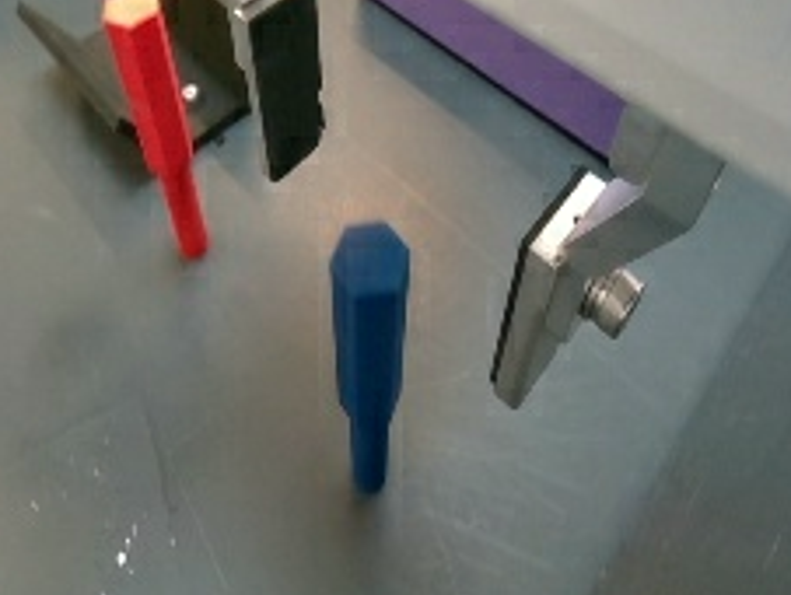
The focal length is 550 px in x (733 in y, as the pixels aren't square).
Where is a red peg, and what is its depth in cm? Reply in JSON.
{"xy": [134, 15], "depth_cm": 20.6}
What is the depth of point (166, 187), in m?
0.254
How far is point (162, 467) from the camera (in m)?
0.234
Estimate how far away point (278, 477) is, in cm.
23.3
